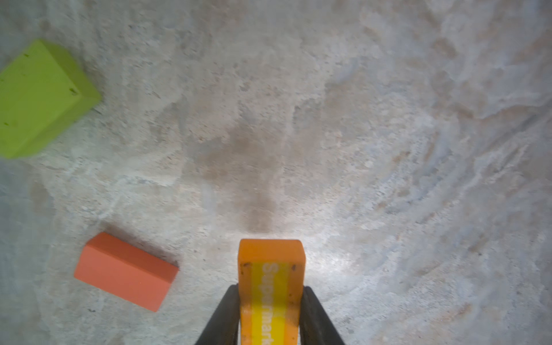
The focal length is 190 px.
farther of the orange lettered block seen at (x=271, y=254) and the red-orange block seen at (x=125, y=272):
the red-orange block
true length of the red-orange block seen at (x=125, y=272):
6.1 cm
